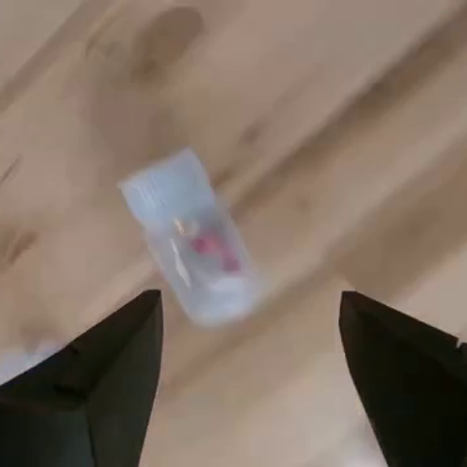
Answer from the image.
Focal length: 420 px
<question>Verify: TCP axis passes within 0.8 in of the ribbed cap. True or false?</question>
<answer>False</answer>
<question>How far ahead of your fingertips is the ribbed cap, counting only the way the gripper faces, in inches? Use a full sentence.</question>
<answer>Along where the gripper points, the separation between its tips and the ribbed cap is 2.7 in.</answer>
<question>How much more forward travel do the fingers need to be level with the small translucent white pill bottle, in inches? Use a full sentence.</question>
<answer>The approach-axis offset between the TCP and the small translucent white pill bottle is 2.7 in.</answer>
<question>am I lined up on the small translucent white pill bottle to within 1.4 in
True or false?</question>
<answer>True</answer>
